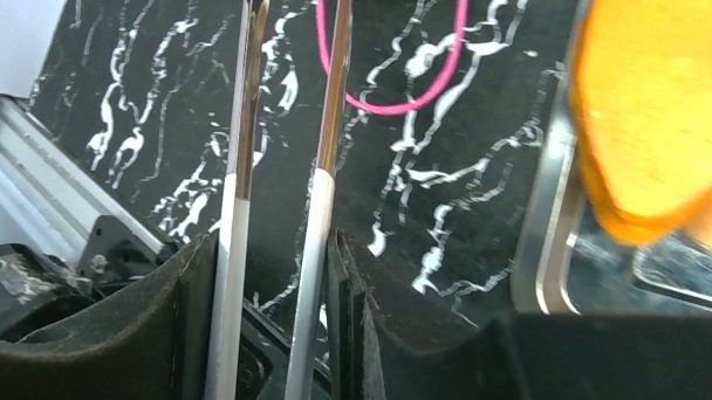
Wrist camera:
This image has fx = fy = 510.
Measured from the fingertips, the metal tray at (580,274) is 16.4 cm away.
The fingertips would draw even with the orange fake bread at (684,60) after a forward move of 6.2 cm.
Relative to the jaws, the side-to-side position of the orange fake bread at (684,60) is 14.5 cm right.
